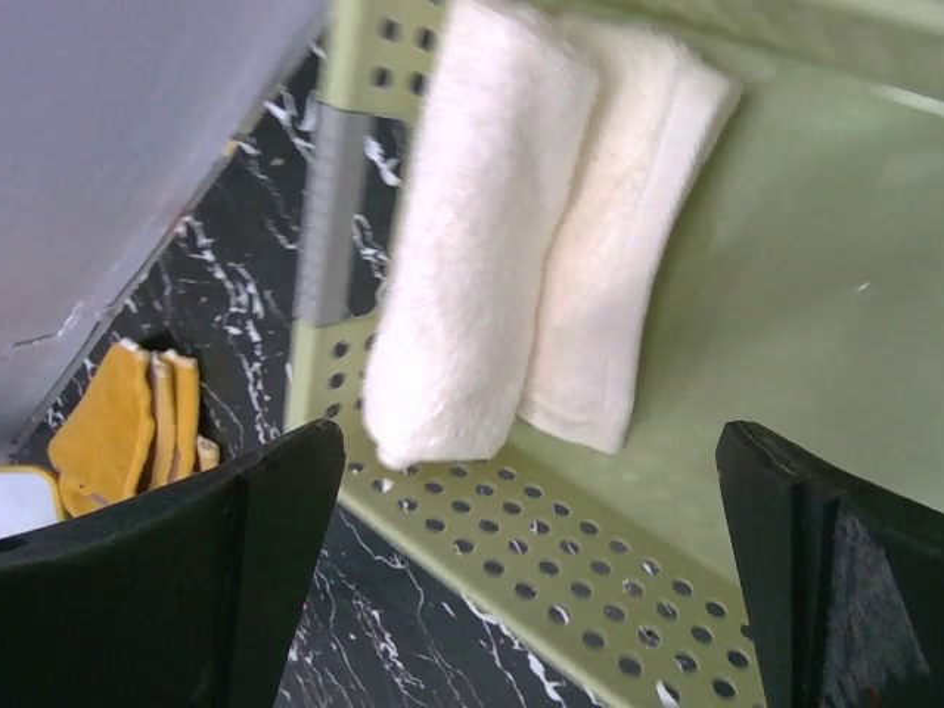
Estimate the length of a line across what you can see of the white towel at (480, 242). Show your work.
True size ~ 5.3 cm
Opposite edges: (397, 221), (544, 258)
Apparent size = sqrt((544 - 397)**2 + (258 - 221)**2) = 152 px
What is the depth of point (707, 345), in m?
0.242
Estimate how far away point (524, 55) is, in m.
0.192
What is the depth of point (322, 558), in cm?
41.8
